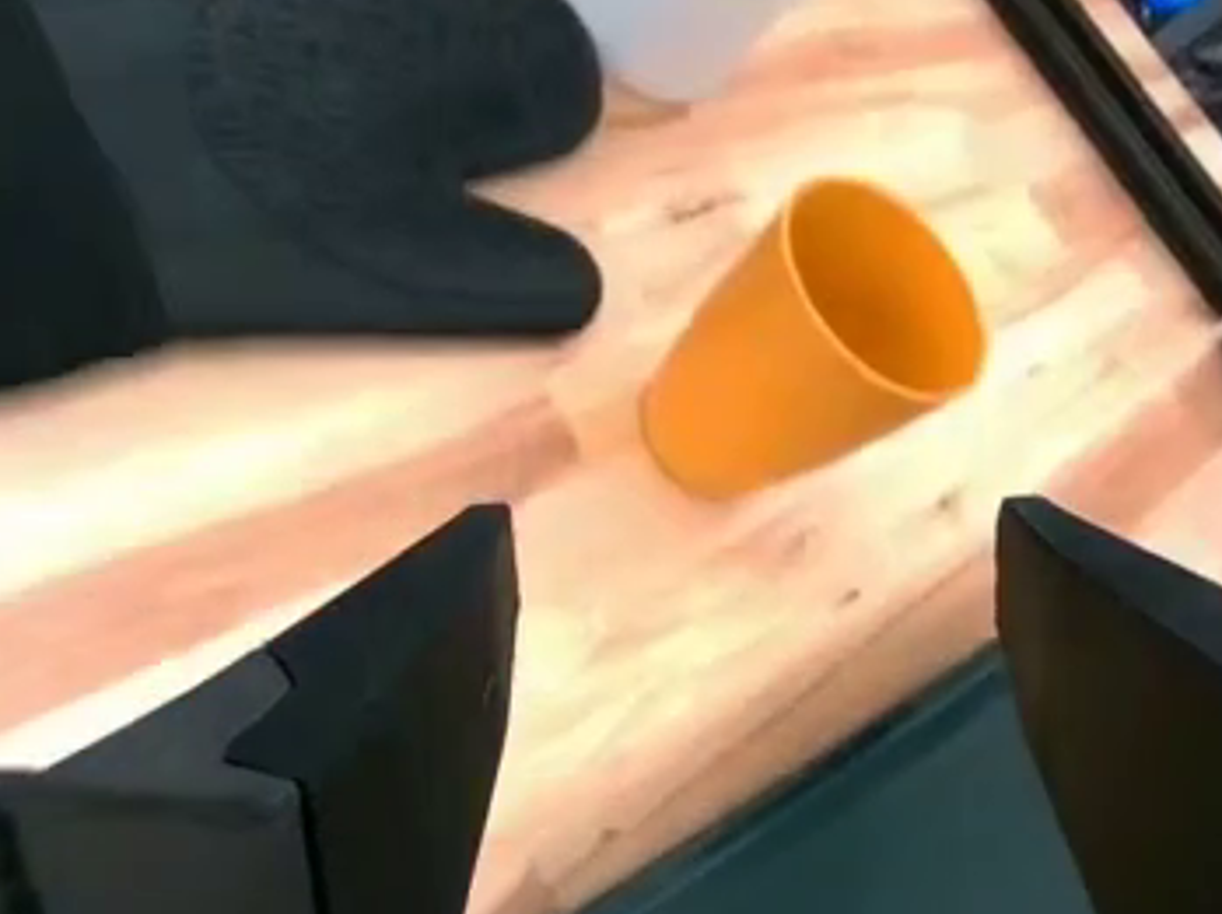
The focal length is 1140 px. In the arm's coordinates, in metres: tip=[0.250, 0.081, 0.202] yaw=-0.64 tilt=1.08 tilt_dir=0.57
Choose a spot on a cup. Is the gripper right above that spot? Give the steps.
Cup: at (821, 344)
Spot straight below the gripper: (174, 902)
Offset right in the image ≈ 0.117 m
Offset up in the image ≈ 0.138 m
Image right, in the arm's axes = (cos(yaw), sin(yaw)) = (cos(-0.64), sin(-0.64)) = (0.802, -0.597)
Image up, in the arm's axes = (-sin(yaw), cos(yaw)) = (0.597, 0.802)
Move = offset right · image right + offset up · image up = 0.117 · (0.802, -0.597) + 0.138 · (0.597, 0.802) = (0.176, 0.041) m
New position = tip + move = (0.250, 0.081) + (0.176, 0.041) = (0.426, 0.122) m
Distance to move = √(0.176² + 0.041²) = 0.181 m
Lined up (within 0.02 m)? 0.181 ≥ 0.02, so no
